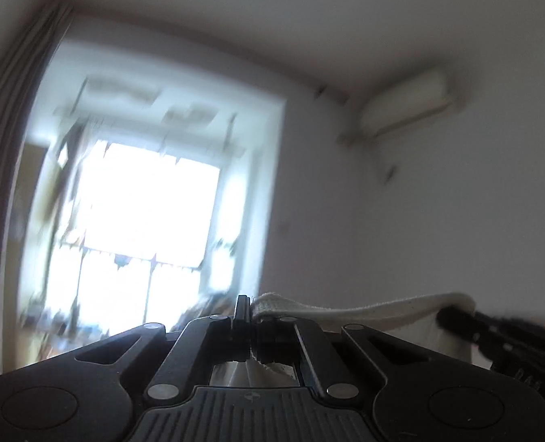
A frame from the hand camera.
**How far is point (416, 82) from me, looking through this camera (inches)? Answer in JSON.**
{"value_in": 66.9}

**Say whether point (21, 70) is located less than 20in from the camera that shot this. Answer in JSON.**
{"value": false}

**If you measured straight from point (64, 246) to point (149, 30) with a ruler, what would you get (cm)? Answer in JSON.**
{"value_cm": 200.0}

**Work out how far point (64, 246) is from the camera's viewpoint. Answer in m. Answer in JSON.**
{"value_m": 2.318}

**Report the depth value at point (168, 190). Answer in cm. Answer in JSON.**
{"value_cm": 298.2}

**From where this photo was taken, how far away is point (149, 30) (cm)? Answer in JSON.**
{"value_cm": 169.5}

